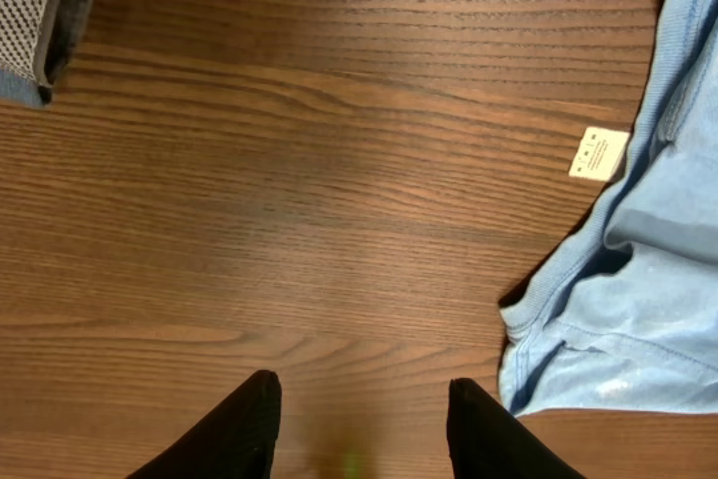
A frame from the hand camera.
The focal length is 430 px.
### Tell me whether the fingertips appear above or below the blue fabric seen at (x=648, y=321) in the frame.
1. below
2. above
1

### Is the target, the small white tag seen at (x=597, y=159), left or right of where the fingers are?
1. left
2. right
2

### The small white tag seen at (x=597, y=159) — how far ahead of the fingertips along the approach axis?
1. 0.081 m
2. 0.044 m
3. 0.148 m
3

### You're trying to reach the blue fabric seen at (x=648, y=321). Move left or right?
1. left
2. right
2

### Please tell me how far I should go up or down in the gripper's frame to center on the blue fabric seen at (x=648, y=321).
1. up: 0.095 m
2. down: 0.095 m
2

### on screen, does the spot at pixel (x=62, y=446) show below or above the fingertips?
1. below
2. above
1

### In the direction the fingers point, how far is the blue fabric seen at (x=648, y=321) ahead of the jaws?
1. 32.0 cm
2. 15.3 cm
2

